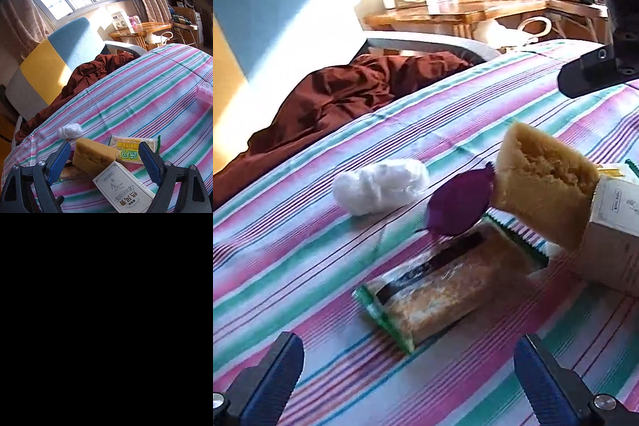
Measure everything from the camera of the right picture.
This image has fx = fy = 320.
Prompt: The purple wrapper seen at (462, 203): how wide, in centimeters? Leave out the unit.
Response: 3.1

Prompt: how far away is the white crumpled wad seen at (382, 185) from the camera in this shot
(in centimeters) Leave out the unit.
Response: 24.4

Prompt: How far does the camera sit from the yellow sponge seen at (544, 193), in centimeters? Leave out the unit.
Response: 17.2

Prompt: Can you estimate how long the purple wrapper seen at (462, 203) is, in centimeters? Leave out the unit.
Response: 5.2

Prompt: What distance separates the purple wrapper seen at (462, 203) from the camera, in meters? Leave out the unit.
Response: 0.189

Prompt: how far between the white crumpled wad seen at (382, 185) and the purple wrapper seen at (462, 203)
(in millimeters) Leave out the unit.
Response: 79

